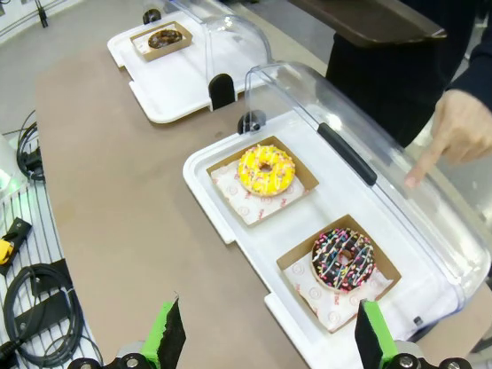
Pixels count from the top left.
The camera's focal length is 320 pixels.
Can you tell how far the yellow donut at <267, 170> is from the camera in m? A rough figure will do. Tell me briefly. Answer: 0.53 m from the camera.
In this image, is the yellow donut at <267, 170> narrower than 0.2 m? Answer: Yes
Any idea how far the yellow donut at <267, 170> is from the dark sprinkled donut at <165, 37> in m? A rough figure will do. Tell me briefly. Answer: Around 0.52 m.
